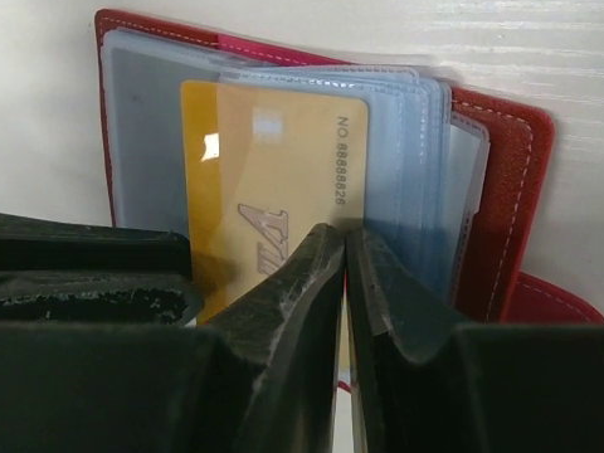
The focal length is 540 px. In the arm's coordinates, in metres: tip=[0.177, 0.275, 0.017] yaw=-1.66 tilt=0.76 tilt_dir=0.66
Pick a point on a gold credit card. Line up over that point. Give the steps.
Gold credit card: pixel (276, 142)
Spot straight below the gripper: (348, 236)
Offset right in the image ~ -0.024 m
Offset up in the image ~ 0.023 m
Image right, in the arm's axes = (cos(yaw), sin(yaw)) = (cos(-1.66), sin(-1.66)) = (-0.089, -0.996)
Image up, in the arm's axes = (-sin(yaw), cos(yaw)) = (0.996, -0.089)
Move = offset right * image right + offset up * image up = -0.024 * (-0.089, -0.996) + 0.023 * (0.996, -0.089) = (0.025, 0.022) m
Target = tip + move = (0.177, 0.275) + (0.025, 0.022) = (0.202, 0.297) m
Distance to move = sqrt(0.025**2 + 0.022**2) = 0.033 m
Lined up to begin with (within 0.02 m)? 0.033 >= 0.02, so no
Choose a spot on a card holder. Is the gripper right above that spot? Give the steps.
Card holder: pixel (502, 293)
Spot straight below the gripper: (348, 236)
Offset right in the image ~ 0.043 m
Offset up in the image ~ -0.006 m
Image right, in the arm's axes = (cos(yaw), sin(yaw)) = (cos(-1.66), sin(-1.66)) = (-0.089, -0.996)
Image up, in the arm's axes = (-sin(yaw), cos(yaw)) = (0.996, -0.089)
Move = offset right * image right + offset up * image up = 0.043 * (-0.089, -0.996) + (-0.006) * (0.996, -0.089) = (-0.010, -0.042) m
Target = tip + move = (0.177, 0.275) + (-0.010, -0.042) = (0.167, 0.233) m
Distance to move = sqrt((-0.010)**2 + (-0.042)**2) = 0.043 m
Lined up (within 0.02 m)? 0.043 >= 0.02, so no
